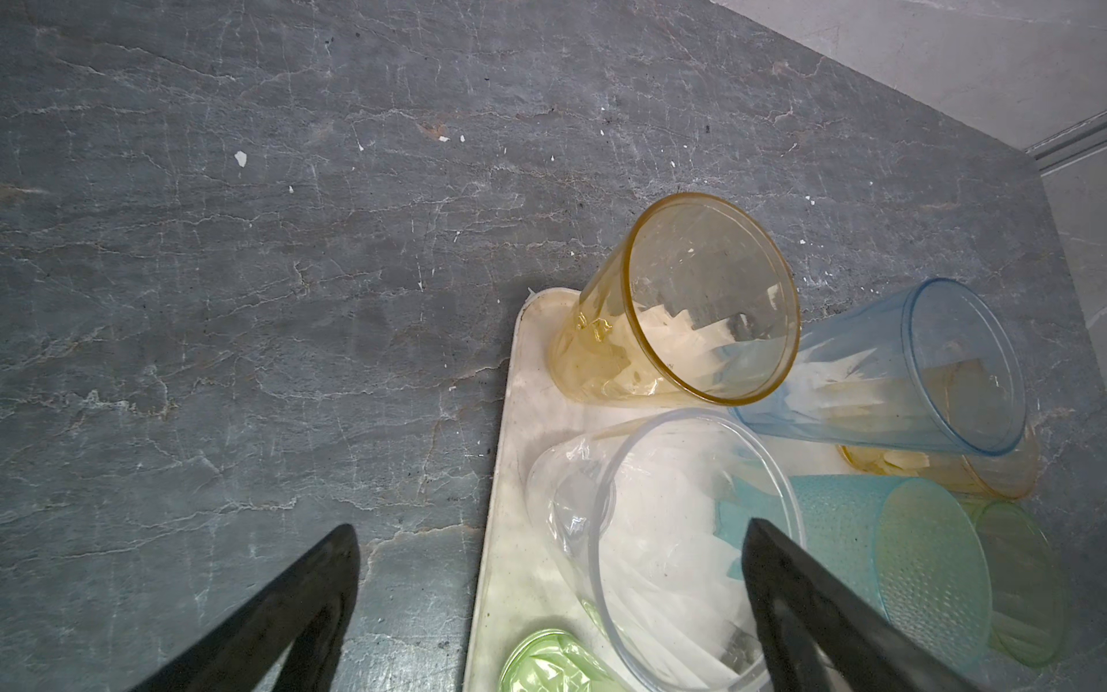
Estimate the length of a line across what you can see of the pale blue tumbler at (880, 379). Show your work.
True span ≈ 7.6 cm
Edges: (876, 445), (887, 296)
Apparent span = √((887 - 876)² + (445 - 296)²) = 149 px
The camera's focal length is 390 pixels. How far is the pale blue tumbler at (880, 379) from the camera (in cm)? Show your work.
Depth = focal length · true span / apparent span = 390 · 7.6 / 149 = 19.9 cm
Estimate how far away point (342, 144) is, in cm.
27.2
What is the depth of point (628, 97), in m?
0.364
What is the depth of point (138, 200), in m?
0.227
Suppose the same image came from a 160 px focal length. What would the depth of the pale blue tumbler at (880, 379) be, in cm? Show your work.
Depth = focal length · true span / apparent span = 160 · 7.6 / 149 = 8.2 cm
